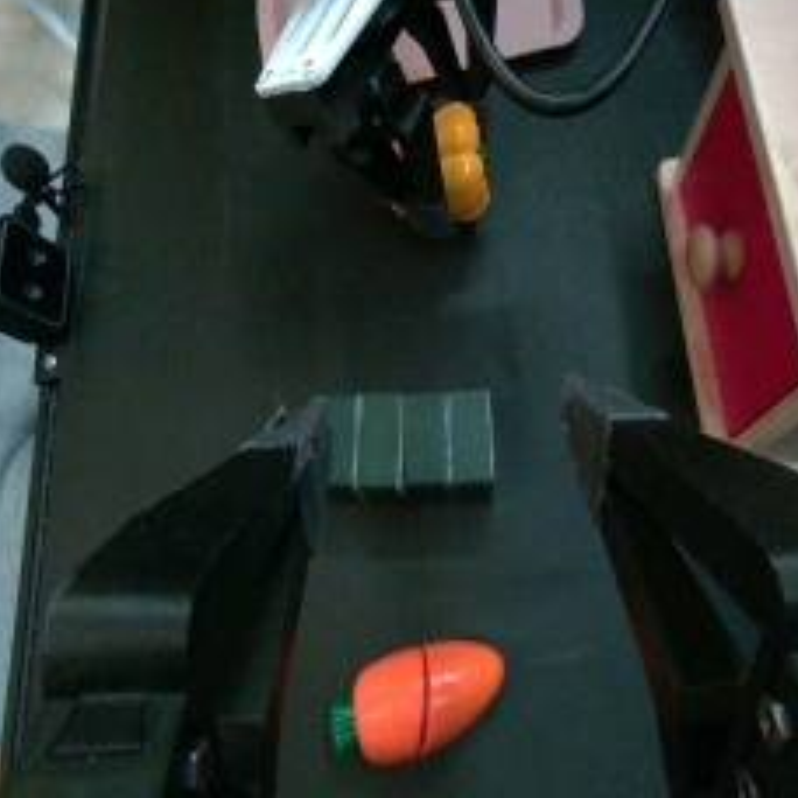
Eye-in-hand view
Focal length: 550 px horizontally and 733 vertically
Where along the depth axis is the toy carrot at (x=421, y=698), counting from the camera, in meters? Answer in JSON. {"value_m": 0.241}
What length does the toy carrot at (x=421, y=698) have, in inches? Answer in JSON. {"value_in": 3.1}
